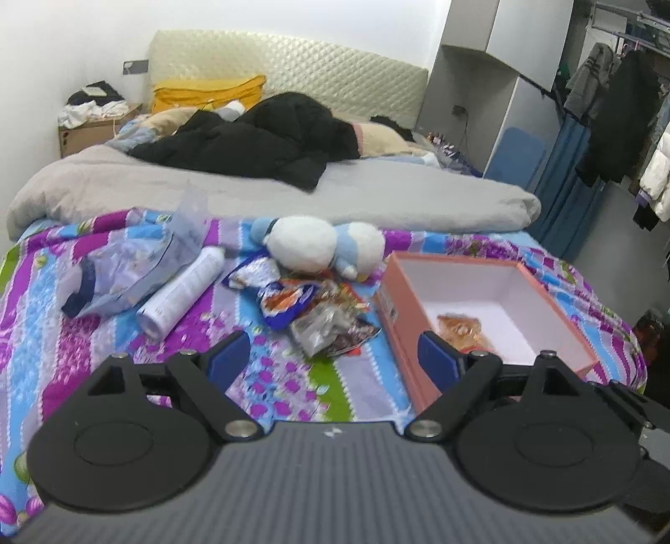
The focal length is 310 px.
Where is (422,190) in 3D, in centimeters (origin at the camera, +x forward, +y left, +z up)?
(96.9, -28.4, 23.3)

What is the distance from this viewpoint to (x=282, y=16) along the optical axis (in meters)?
1.458

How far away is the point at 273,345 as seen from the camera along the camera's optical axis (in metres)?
0.475

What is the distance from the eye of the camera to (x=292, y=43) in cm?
153.6

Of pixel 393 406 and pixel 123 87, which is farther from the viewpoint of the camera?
pixel 123 87

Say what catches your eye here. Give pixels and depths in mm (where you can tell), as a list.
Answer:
- crumpled clear bag (126, 268)
- grey duvet (377, 197): 858 mm
- open pink box (398, 331): 494 mm
- white spray can (184, 293): 454 mm

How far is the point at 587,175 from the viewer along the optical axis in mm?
1269

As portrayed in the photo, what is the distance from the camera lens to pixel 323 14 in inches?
59.11

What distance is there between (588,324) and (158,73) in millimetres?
2303

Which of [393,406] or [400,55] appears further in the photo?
[400,55]

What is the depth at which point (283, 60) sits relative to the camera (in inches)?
62.19

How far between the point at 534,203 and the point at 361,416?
3.986 ft

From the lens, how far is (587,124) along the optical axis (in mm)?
1243

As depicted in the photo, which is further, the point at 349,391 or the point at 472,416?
the point at 349,391

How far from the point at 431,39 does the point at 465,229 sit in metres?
1.736

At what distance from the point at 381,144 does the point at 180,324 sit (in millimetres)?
1118

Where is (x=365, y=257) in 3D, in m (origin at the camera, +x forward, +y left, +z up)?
(0.597, -0.058, 0.011)

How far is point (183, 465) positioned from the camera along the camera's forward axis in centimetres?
4.4
